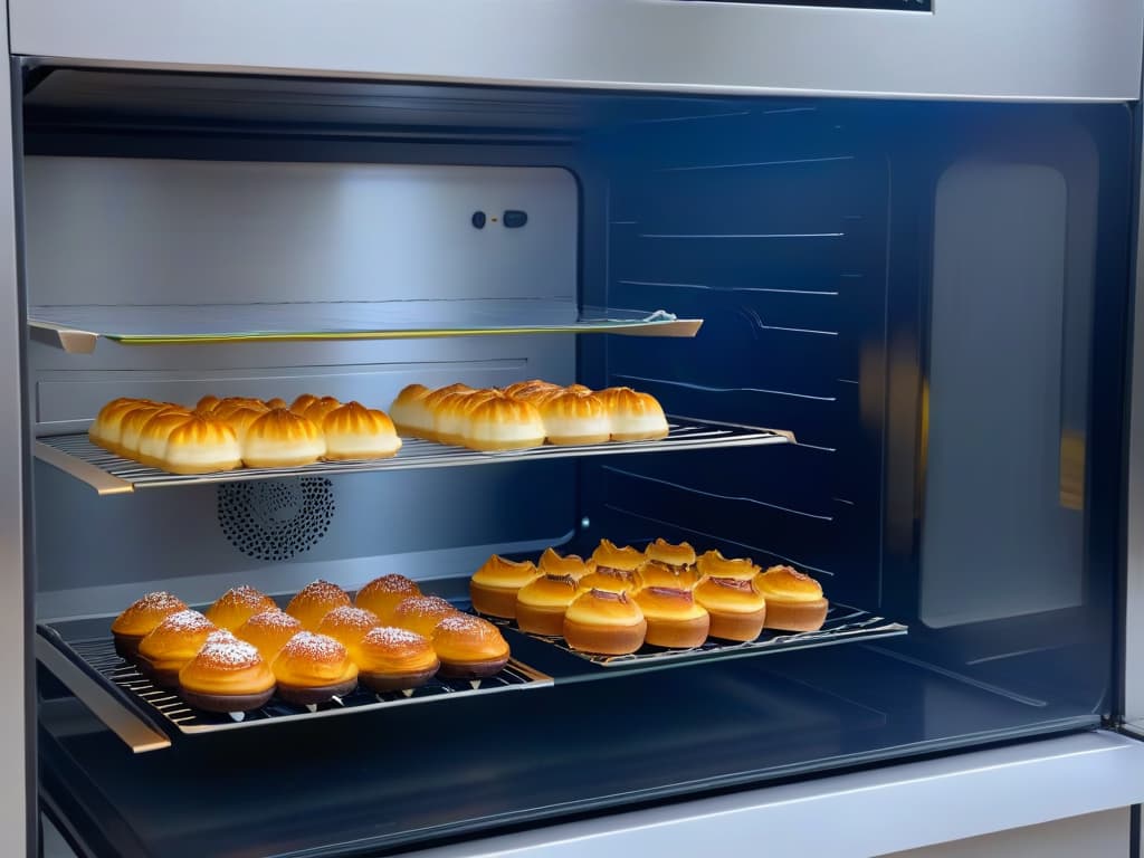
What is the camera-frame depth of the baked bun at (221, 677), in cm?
121.2
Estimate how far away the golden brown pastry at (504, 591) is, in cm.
157.3
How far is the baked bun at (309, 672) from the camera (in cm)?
125.1
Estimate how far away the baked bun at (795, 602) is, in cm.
150.2
